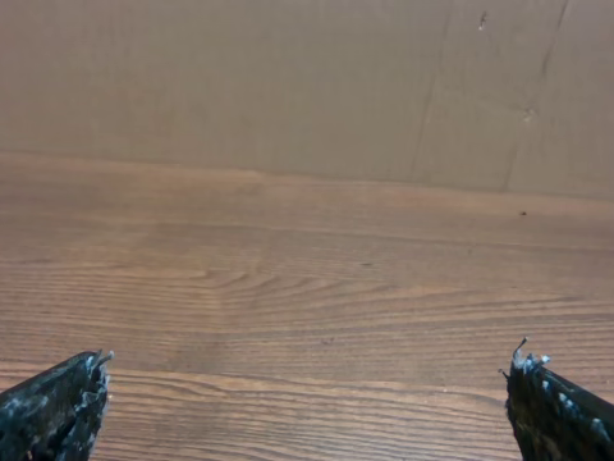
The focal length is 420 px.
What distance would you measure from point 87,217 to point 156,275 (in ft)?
0.476

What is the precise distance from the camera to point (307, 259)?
430mm

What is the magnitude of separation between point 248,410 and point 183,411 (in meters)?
0.042

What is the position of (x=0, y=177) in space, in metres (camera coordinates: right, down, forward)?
(-0.393, -0.068, 0.535)

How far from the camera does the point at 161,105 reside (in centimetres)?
57.7

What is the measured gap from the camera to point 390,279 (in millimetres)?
410

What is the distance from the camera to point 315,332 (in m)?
0.340

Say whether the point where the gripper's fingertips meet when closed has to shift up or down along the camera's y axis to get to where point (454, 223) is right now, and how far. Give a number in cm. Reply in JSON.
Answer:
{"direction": "up", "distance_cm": 4.3}

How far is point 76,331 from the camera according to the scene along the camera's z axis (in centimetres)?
32.3

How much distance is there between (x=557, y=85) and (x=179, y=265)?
1.768ft

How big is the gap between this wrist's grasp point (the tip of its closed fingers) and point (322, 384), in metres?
0.216

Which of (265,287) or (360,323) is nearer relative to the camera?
(360,323)

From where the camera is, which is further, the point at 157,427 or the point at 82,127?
the point at 82,127

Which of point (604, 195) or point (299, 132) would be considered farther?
point (604, 195)

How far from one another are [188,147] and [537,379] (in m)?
0.584

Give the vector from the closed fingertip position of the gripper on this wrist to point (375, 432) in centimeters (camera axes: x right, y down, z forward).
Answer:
(4.4, 9.7, 17.3)

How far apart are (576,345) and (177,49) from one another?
1.819 feet

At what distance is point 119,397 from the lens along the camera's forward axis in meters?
0.276

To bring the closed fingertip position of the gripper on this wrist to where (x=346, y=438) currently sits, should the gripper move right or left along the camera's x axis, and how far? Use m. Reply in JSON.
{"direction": "right", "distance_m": 0.024}

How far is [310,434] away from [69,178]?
46.6 centimetres

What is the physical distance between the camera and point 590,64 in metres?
0.542

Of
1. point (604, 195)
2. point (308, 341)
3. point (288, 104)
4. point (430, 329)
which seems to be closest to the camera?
point (308, 341)

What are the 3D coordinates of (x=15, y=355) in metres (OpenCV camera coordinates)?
(-0.209, 0.090, 0.299)

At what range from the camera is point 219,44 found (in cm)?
53.7

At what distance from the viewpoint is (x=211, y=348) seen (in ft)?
1.042

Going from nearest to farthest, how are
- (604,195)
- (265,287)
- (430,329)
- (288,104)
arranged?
(430,329)
(265,287)
(288,104)
(604,195)

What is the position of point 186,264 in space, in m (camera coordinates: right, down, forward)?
(-0.117, 0.033, 0.406)
